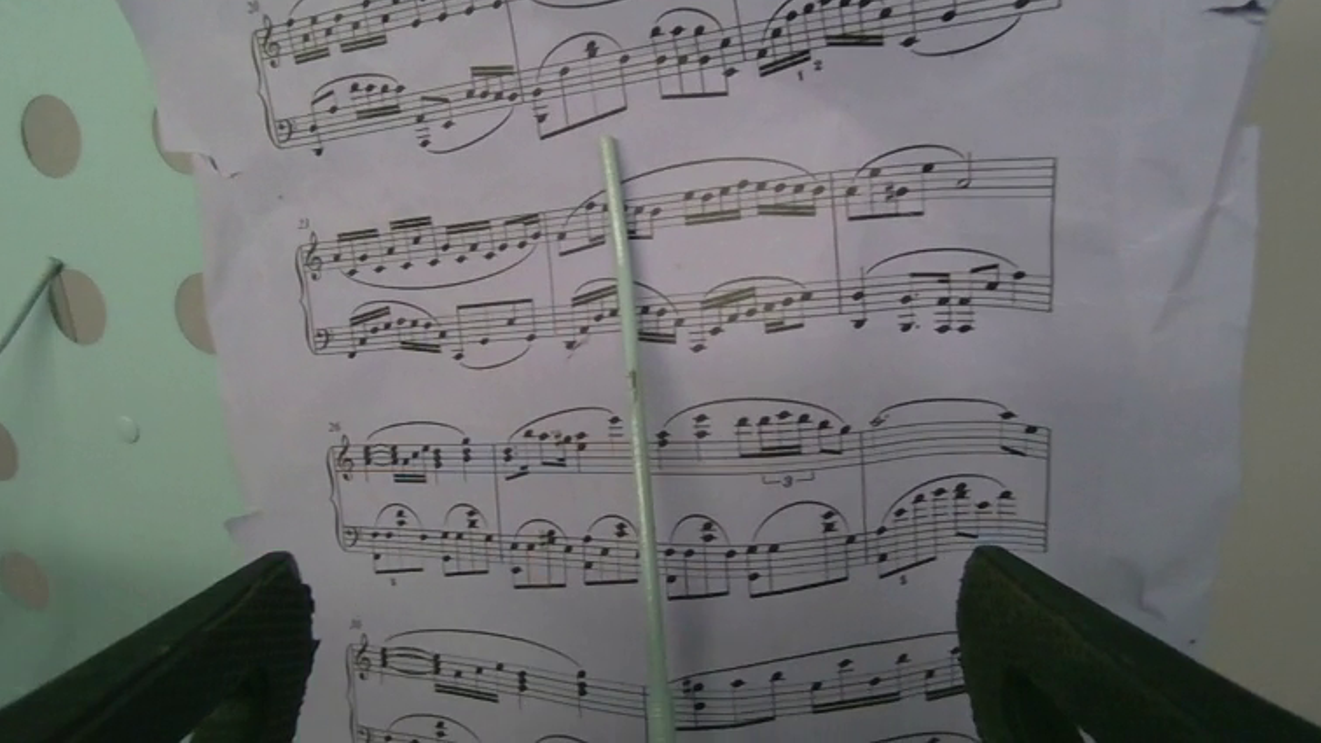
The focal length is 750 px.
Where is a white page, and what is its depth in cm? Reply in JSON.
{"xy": [923, 402], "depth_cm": 13.1}
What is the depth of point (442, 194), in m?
0.152
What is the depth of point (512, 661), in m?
0.154
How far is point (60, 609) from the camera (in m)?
0.219
